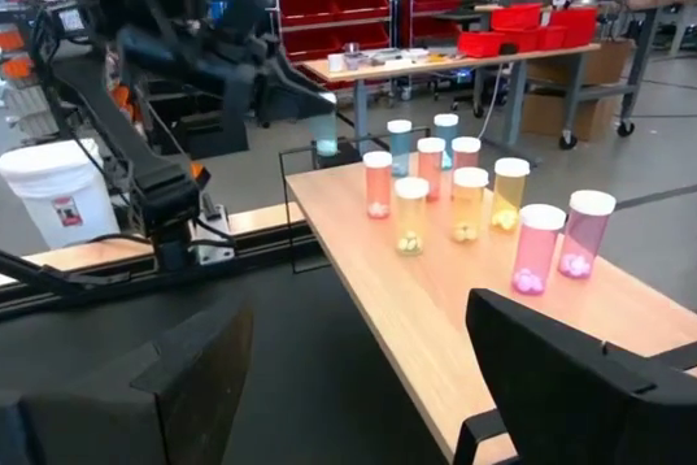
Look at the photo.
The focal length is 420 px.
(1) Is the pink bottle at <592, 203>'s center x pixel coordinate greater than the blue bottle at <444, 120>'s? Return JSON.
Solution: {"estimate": "yes"}
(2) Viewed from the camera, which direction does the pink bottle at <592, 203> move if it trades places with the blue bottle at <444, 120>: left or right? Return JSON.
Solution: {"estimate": "left"}
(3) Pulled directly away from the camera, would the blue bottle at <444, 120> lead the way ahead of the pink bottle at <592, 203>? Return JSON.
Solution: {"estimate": "yes"}
